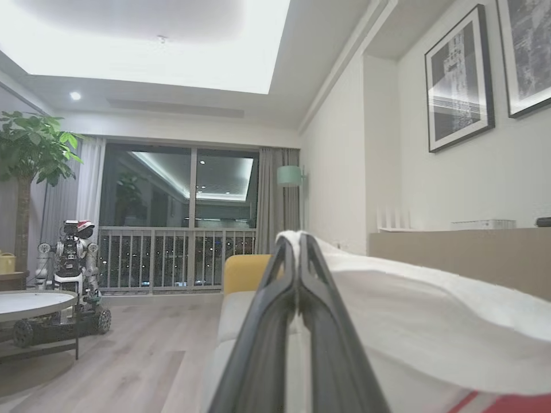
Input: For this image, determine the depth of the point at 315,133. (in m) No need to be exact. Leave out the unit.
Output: 3.2
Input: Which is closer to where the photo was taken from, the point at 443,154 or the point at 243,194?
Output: point at 443,154
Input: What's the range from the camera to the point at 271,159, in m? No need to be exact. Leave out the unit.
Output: 3.7
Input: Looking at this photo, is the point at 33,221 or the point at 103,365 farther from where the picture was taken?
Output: point at 33,221
